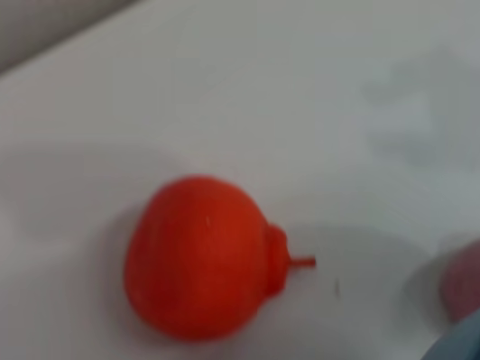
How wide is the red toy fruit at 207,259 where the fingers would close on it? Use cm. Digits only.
7.7

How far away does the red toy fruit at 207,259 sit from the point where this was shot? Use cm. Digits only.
24.4

